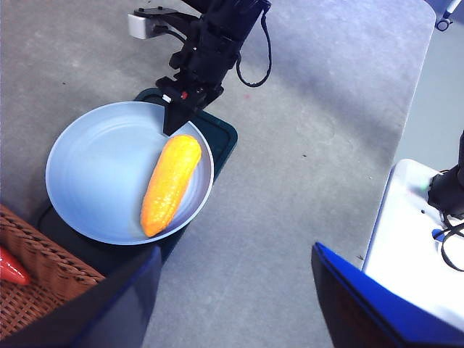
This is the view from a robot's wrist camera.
- the flat black tray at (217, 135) or the carrot closer to end-of-arm tool: carrot
- the brown wicker basket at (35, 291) L/R of the fingertips: left
- TCP lateral offset to the orange-yellow corn (meters): left 0.086
- fingers-to-brown wicker basket vertical offset, tool frame (meters): down 0.171
- the light-blue plate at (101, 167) horizontal side vs hand: left
- the light-blue plate forward distance from tips along the approach axis (meters): 0.312
